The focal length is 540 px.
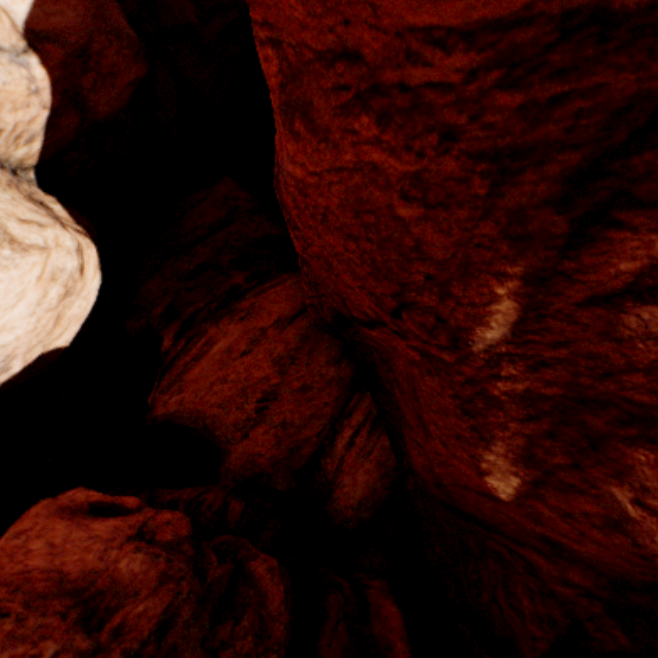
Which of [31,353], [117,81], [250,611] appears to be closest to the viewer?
[250,611]

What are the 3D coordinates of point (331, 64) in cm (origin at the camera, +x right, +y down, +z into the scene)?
(1, -297, 622)

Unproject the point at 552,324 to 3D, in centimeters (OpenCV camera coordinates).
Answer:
(217, -3, 539)

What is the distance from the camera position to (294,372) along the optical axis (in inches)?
484

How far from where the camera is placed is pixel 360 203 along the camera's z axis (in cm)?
648

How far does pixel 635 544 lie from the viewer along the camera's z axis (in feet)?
19.5

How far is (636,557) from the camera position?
608cm

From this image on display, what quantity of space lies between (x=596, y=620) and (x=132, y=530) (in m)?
6.34

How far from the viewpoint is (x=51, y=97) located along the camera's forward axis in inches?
367

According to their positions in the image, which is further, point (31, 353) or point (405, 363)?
point (31, 353)

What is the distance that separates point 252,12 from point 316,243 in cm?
320

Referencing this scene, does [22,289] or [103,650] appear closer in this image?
[103,650]

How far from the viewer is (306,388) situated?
40.2ft

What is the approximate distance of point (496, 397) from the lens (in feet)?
20.0

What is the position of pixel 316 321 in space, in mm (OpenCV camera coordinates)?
(-289, -143, 11272)

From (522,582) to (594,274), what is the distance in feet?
17.5

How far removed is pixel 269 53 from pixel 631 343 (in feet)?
19.2

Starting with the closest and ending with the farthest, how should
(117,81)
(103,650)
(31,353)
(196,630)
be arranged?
(103,650), (196,630), (31,353), (117,81)

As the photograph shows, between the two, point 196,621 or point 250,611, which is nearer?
point 196,621

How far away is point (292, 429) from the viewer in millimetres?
12158

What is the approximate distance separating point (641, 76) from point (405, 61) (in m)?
2.05

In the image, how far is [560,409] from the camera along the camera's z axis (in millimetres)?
5741

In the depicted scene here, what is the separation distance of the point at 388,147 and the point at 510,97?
4.70 ft
